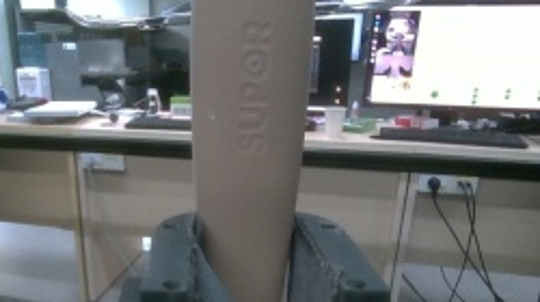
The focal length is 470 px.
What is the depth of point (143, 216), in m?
1.816
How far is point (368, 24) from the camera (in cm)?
165.9
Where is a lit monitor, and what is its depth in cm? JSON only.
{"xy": [465, 52], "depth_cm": 160.7}
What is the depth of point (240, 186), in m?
0.095
